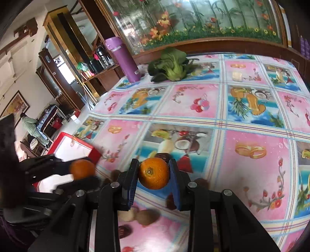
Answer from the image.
Query: Guess how far the green leafy vegetable seen at x=172, y=66 is from the lens.
Result: The green leafy vegetable seen at x=172, y=66 sits about 30.1 centimeters away.
Query: Looking at this photo, what's the depth of pixel x=136, y=85?
Result: Around 43.3 centimeters.
Query: How far away does pixel x=221, y=80 sit from the point where this was shot?
Result: Approximately 25.7 centimeters.
